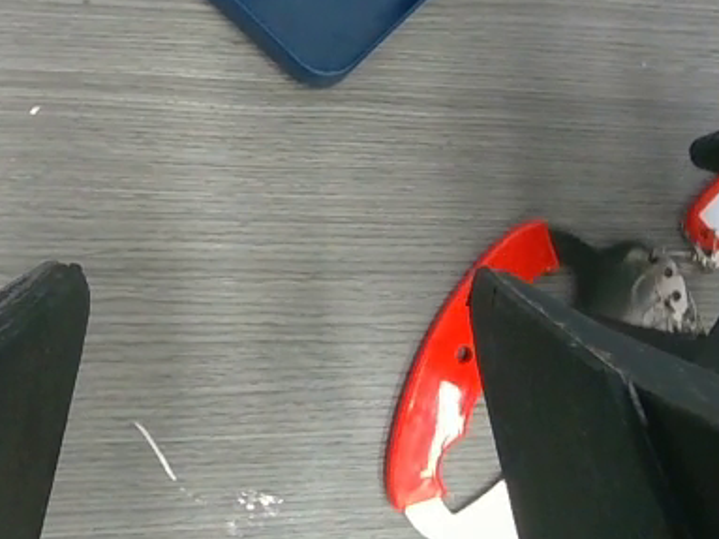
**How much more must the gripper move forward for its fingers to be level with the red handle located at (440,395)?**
3.2cm.

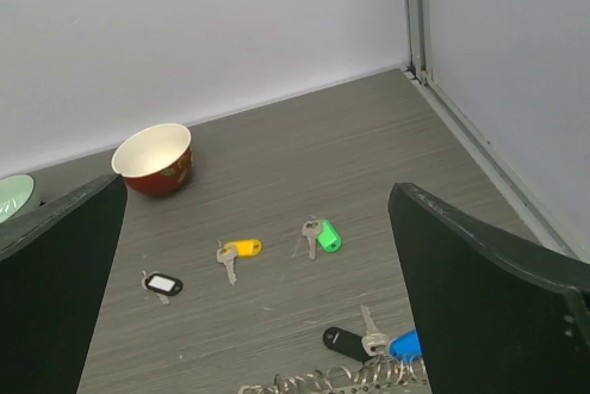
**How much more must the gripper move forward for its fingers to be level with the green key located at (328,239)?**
16.1cm.

